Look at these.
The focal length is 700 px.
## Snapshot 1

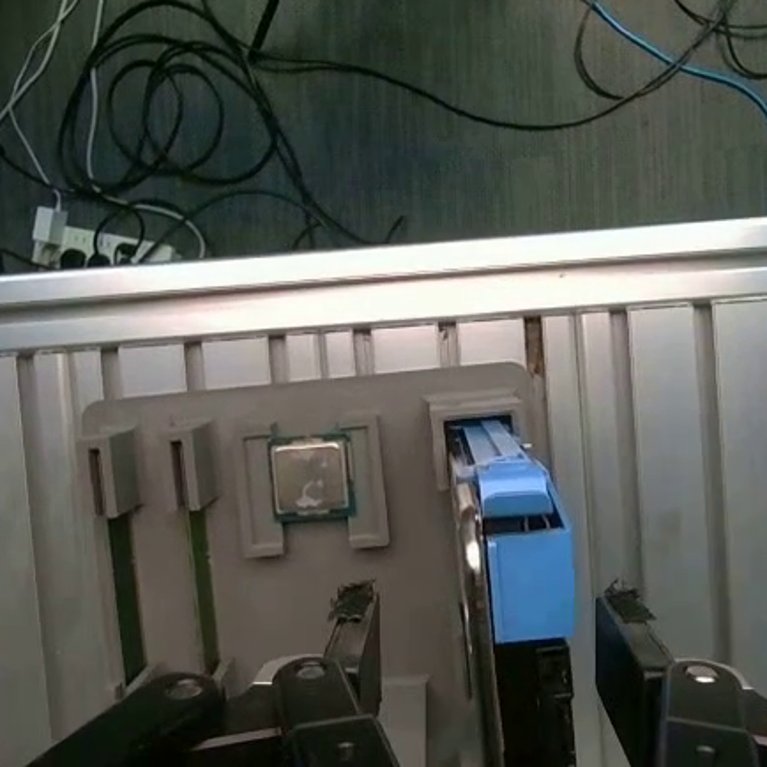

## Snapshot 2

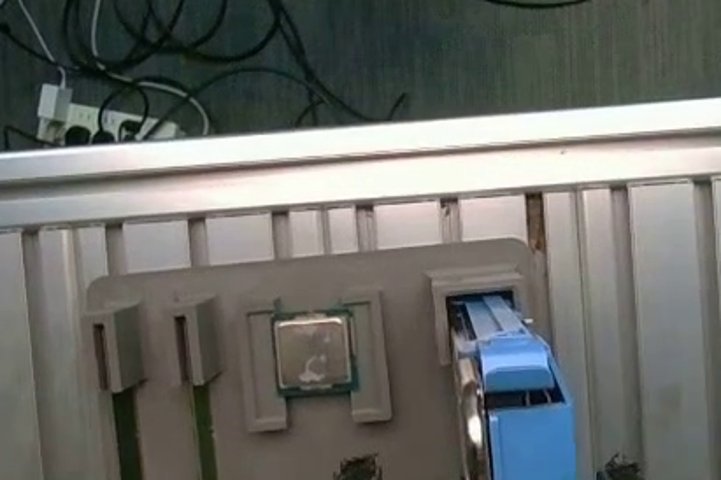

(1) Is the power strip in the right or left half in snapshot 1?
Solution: Left
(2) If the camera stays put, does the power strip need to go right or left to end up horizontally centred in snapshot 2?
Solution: Right
